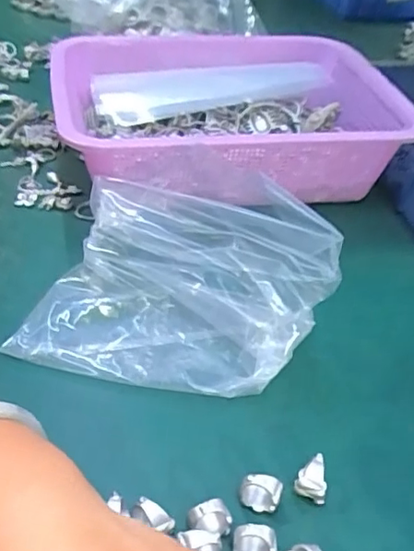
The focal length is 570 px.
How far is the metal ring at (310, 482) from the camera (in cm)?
31.3
